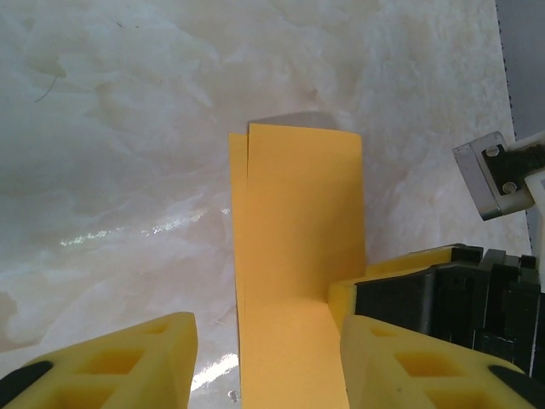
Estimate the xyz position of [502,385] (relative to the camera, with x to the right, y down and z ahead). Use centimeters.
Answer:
(4.0, 3.1, 5.7)

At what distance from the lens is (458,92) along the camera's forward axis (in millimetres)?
370

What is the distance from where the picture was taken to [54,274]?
0.454 ft

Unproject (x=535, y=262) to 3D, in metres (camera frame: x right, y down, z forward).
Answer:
(0.120, 0.025, 0.148)

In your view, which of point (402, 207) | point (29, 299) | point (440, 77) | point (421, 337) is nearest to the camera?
point (421, 337)

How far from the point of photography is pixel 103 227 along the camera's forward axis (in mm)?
150

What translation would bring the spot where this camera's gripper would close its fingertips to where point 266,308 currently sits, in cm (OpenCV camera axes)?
(-0.1, 2.5, 10.4)

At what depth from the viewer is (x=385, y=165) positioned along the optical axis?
279 millimetres

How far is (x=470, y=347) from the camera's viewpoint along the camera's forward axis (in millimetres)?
134

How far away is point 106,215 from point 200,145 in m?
0.06

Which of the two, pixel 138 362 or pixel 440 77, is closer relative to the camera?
pixel 138 362

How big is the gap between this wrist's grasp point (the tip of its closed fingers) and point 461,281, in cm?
9.0

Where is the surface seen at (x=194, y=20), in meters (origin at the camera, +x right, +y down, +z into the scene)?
(-0.040, -0.102, 0.181)

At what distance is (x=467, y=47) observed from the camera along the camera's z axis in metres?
0.39

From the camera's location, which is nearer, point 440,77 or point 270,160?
point 270,160

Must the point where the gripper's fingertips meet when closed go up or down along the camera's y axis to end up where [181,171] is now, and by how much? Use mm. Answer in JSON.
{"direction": "up", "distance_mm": 53}

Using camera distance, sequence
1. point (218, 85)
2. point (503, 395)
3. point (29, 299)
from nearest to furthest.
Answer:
point (503, 395), point (29, 299), point (218, 85)

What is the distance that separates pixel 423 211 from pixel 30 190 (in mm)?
300

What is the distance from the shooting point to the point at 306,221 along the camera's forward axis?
0.22 metres

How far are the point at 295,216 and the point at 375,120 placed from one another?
0.12m

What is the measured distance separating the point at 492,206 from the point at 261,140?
4.91 inches

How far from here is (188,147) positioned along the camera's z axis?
6.90 inches

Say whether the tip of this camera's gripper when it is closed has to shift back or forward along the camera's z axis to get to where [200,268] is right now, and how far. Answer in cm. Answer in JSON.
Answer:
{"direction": "forward", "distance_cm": 8.2}

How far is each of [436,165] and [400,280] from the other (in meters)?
0.23

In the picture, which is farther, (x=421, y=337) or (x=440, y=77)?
(x=440, y=77)

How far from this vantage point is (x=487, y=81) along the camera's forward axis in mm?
422

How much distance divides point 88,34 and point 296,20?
0.447ft
